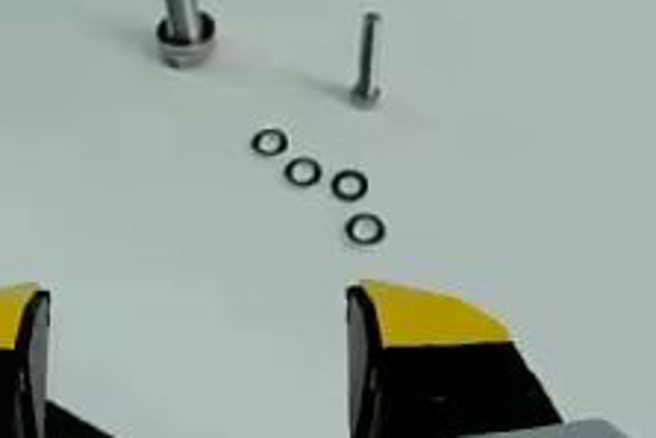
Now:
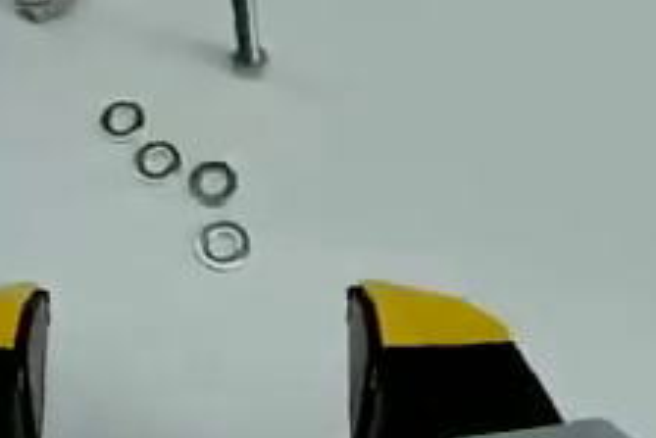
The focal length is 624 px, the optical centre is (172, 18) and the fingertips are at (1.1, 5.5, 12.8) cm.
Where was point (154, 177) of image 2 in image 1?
[301, 185]
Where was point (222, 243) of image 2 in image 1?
[364, 230]
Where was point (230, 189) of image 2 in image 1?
[363, 190]
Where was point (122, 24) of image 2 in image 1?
[253, 70]
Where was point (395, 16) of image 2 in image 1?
[475, 60]
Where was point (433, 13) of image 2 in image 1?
[504, 58]
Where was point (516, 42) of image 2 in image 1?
[566, 78]
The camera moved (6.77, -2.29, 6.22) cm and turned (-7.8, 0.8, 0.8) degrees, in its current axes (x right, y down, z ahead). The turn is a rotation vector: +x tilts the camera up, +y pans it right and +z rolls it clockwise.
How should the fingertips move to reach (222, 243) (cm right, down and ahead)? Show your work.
In image 1: (364, 230)
Lens distortion: too large to triangulate
Estimated depth ≈ 22.1 cm
Right of the camera ≈ 1.9 cm
Down from the camera ≈ 8.4 cm
From the fingertips = (right, down, depth) − fingertips = (1.9, 8.4, 22.1) − (1.1, 5.5, 12.8) = (0.8, 2.9, 9.3) cm
Between the fingers? no
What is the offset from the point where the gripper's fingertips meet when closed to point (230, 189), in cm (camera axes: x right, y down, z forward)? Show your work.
In image 1: (363, 190)
Lens distortion: too large to triangulate
Estimated depth ≈ 23.4 cm
Right of the camera ≈ 2.3 cm
Down from the camera ≈ 6.6 cm
From the fingertips = (right, down, depth) − fingertips = (2.3, 6.6, 23.4) − (1.1, 5.5, 12.8) = (1.2, 1.1, 10.6) cm
Between the fingers? no
